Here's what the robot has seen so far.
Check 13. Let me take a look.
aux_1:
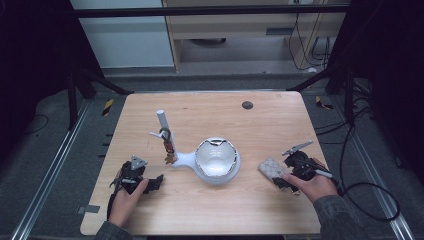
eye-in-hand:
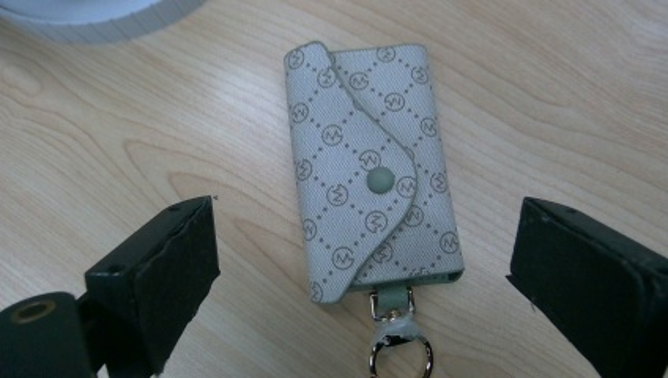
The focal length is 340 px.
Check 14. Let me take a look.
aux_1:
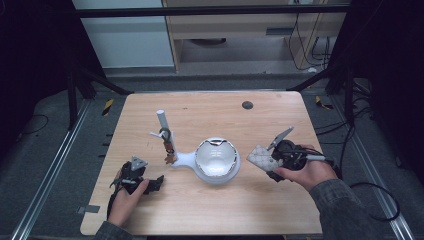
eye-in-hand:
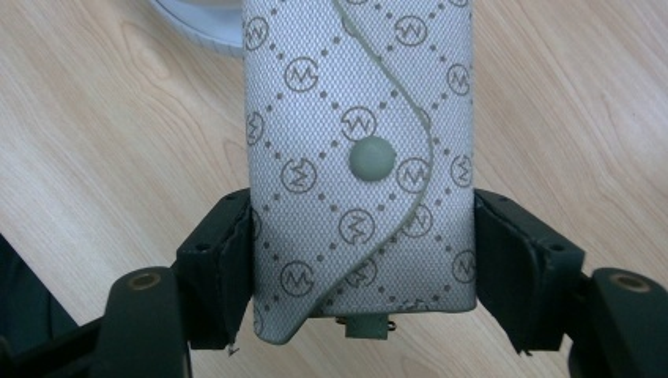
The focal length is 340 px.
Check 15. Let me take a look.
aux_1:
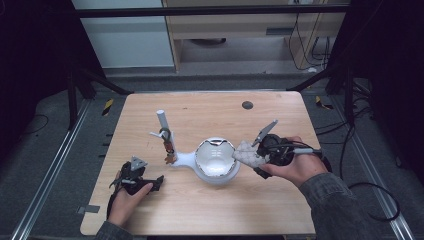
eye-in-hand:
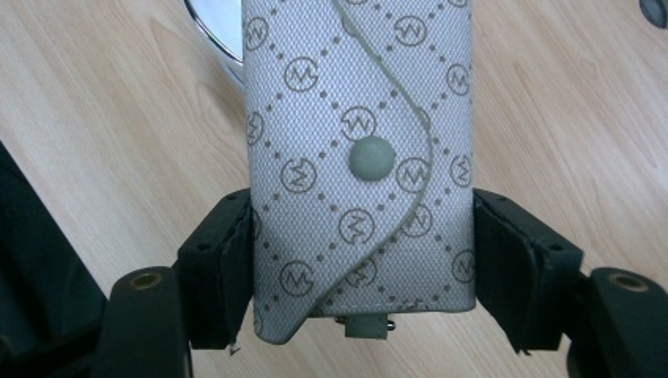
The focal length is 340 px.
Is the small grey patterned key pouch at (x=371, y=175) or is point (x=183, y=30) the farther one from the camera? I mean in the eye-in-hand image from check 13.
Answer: point (x=183, y=30)
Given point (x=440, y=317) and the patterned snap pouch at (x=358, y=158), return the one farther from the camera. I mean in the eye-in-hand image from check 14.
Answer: point (x=440, y=317)
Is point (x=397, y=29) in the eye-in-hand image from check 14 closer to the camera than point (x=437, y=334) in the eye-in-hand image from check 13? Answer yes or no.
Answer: yes
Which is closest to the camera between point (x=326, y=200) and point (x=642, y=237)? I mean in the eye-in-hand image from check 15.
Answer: point (x=326, y=200)
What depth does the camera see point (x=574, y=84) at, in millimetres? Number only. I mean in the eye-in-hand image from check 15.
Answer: 289
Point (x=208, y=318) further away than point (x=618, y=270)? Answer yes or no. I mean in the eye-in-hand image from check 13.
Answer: yes
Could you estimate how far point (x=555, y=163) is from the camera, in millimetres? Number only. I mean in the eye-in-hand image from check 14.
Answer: 235
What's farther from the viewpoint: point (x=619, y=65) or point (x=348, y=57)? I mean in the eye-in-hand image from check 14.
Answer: point (x=619, y=65)
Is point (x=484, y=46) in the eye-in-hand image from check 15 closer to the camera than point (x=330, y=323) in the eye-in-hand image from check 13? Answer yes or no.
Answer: no
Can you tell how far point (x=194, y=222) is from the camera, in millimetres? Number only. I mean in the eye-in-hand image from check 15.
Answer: 242
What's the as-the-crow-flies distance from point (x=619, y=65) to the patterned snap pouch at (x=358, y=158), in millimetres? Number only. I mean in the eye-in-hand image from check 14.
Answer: 277
